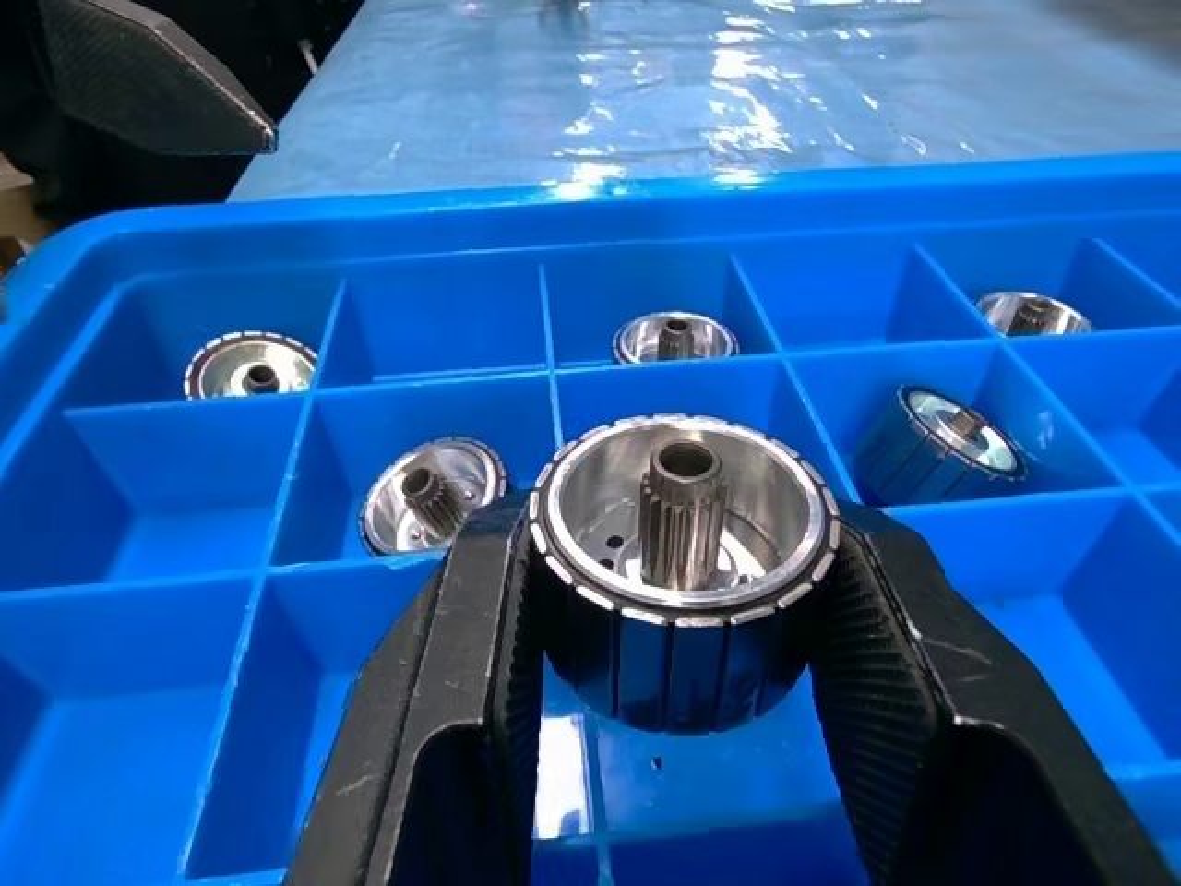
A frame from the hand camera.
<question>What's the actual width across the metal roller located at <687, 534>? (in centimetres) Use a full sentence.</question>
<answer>The estimated width of the metal roller located at <687, 534> is 2.9 cm.</answer>
